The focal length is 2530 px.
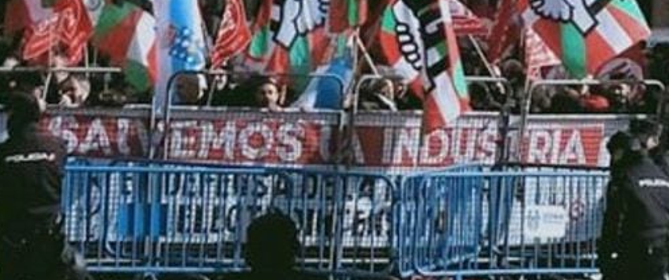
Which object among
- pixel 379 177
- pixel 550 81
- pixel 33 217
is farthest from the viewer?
pixel 550 81

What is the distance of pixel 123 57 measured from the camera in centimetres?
1855

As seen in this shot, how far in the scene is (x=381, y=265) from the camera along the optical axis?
16.8 m

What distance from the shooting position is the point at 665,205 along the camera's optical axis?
12.8m

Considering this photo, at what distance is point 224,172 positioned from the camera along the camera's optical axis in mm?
16700

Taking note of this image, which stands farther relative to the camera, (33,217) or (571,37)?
(571,37)

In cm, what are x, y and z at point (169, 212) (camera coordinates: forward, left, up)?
(1682, 110, -48)

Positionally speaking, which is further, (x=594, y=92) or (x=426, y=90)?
(x=594, y=92)

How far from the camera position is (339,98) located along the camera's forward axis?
1864 centimetres

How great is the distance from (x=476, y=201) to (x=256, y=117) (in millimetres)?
2120

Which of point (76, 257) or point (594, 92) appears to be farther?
point (594, 92)

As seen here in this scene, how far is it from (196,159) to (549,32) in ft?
9.00

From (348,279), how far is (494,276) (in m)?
1.06

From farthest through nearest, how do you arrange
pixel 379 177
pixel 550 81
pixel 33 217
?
pixel 550 81
pixel 379 177
pixel 33 217

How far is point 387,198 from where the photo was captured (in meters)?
16.5

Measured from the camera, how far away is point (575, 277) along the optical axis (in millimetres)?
17961

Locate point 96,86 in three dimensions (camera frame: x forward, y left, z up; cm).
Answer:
(2129, 201, 45)

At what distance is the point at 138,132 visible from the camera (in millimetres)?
18073

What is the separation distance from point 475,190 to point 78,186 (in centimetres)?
262

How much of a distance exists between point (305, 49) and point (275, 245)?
12092mm

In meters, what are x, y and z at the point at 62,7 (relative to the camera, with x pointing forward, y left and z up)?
(19.81, 2.13, 1.04)

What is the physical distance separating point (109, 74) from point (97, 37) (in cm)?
162

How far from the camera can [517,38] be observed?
942 inches
